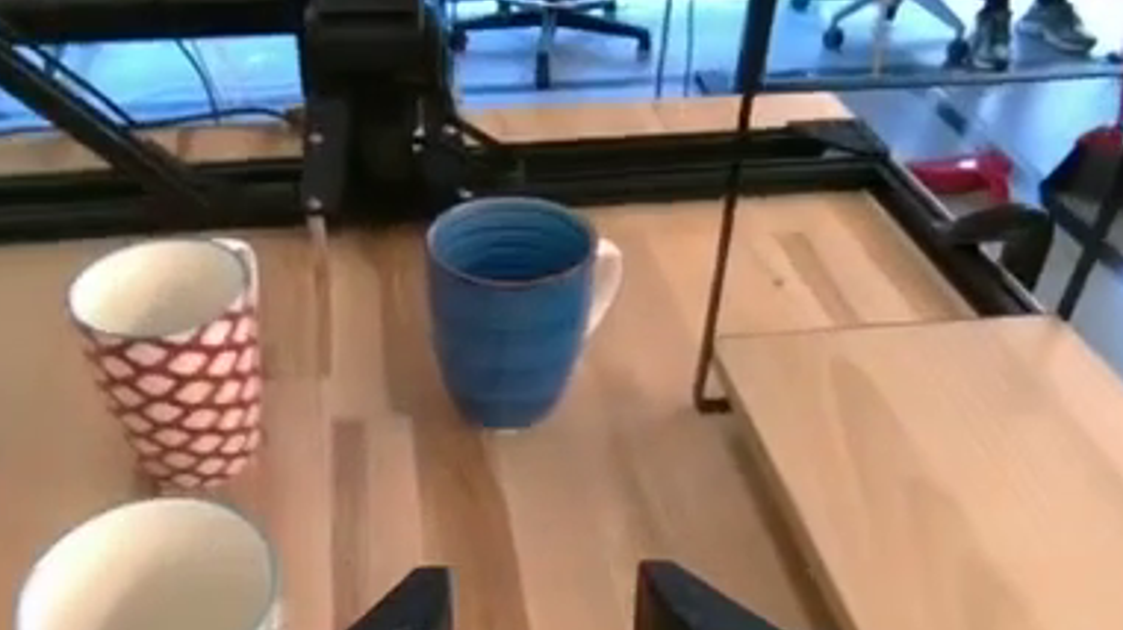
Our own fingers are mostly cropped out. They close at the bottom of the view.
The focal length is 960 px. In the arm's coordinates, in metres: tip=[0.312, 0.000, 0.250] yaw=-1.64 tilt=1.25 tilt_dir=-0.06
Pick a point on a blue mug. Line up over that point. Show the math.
Blue mug: pixel (511, 307)
Spot straight below the gripper: below the picture
Error right in the picture ≈ 0.013 m
Error up in the picture ≈ 0.320 m
Picture right, in the arm's axes = (cos(yaw), sin(yaw)) = (cos(-1.64), sin(-1.64)) = (-0.069, -0.998)
Picture up, in the arm's axes = (-sin(yaw), cos(yaw)) = (0.998, -0.069)
Move = error right × picture right + error up × picture up = 0.013 × (-0.069, -0.998) + 0.320 × (0.998, -0.069) = (0.318, -0.035) m
Target = tip + move = (0.312, 0.000) + (0.318, -0.035) = (0.630, -0.035) m
Length of the move = √(0.318² + (-0.035)²) = 0.320 m
Already lined up (within 0.02 m)? 0.320 ≥ 0.02, so no
